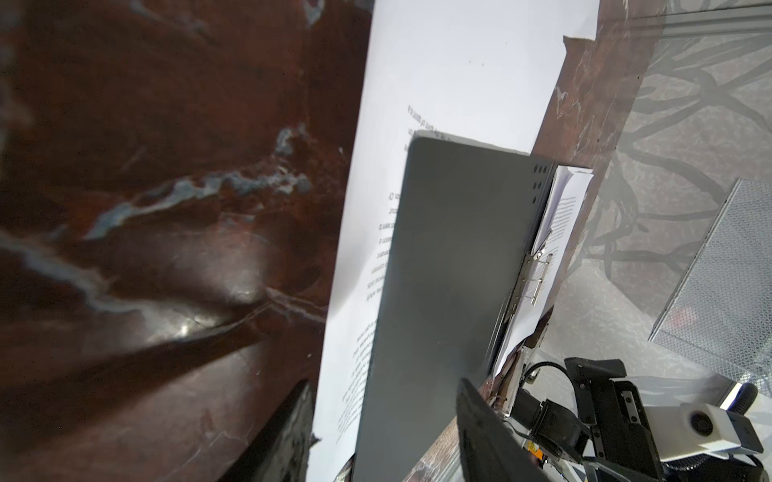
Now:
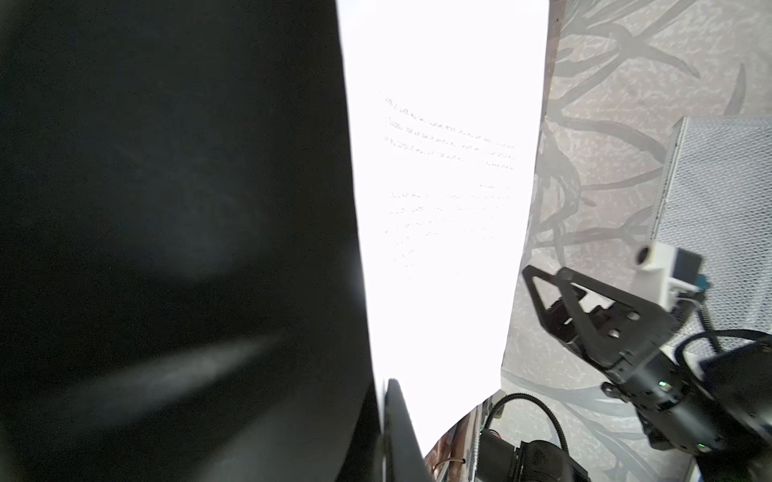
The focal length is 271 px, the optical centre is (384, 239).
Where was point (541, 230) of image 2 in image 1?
[594, 244]
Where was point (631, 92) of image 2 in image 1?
[704, 137]
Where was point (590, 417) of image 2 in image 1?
hidden
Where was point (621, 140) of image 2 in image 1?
[685, 179]
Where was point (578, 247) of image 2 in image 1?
[625, 264]
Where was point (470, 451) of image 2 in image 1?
[510, 394]
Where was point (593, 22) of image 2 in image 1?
[681, 65]
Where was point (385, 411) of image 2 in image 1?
moved
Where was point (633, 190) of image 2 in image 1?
[687, 225]
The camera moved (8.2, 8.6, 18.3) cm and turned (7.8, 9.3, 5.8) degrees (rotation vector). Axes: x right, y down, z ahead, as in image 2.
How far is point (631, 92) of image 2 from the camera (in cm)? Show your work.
Match in image 1: (704, 137)
Lens distortion: small, but non-square pixels can throw off triangulation
Depth ≈ 52.0 cm
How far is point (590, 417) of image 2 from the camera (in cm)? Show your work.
Match in image 1: hidden, so can't triangulate
Depth ≈ 61.1 cm
